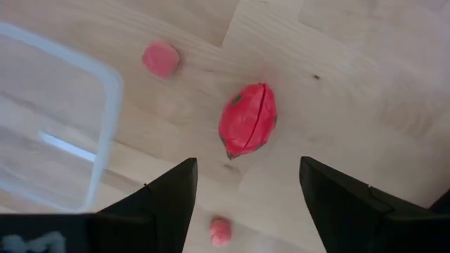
Measured at the fingertips, my distance to the red fruit at 249,114 is 8.5 cm.
